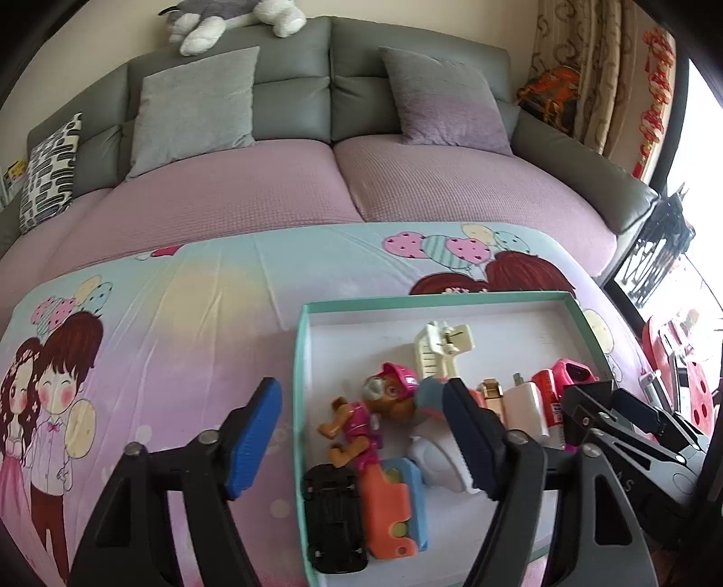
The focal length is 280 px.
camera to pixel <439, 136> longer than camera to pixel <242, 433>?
Yes
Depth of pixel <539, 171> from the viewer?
26.3 inches
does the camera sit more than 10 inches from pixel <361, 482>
No
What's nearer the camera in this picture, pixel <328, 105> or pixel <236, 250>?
Pixel <236, 250>
